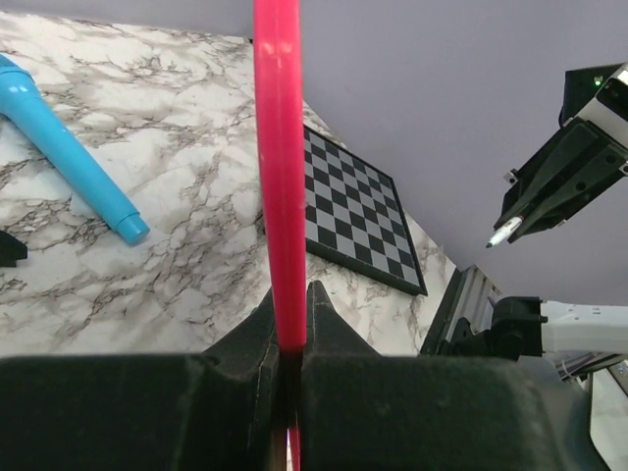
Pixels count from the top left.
[request] At what distance from the camera does the chessboard at (359,220) appear?
[reply] It's roughly 66.2cm from the lens.
[request] Between the spot at pixel (503,340) and the chessboard at (359,220), how far is it?
[reply] It's about 28.8cm.
[request] Quick check: how far is the blue tube at (64,147) from the spot at pixel (188,419)?
[reply] Approximately 43.0cm.
[request] Figure out whether the spot at pixel (371,143) or the blue tube at (64,147) is nearer the camera.
[reply] That would be the blue tube at (64,147).
[request] how far between the spot at pixel (299,356) and the spot at pixel (371,143)
[reply] About 84.8cm.
[request] Tell me the distance between the spot at pixel (134,280) and the spot at pixel (32,249).
[reply] Close to 8.8cm.
[request] Camera-to-spot at pixel (394,239) range?
[reply] The depth is 69.9cm.
[request] Find which of the spot at pixel (503,340) and the spot at pixel (188,419) lies farther from the camera.
[reply] The farther one is the spot at pixel (503,340).
